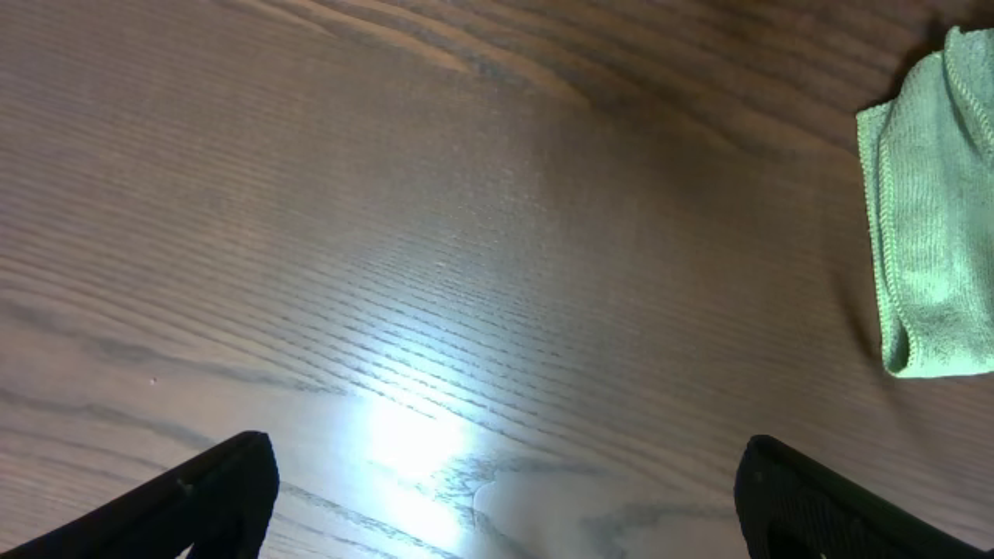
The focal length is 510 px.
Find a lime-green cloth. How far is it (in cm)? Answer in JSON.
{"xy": [926, 137], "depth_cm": 23.4}
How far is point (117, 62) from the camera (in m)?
0.260
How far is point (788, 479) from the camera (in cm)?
7.9
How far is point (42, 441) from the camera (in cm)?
29.1
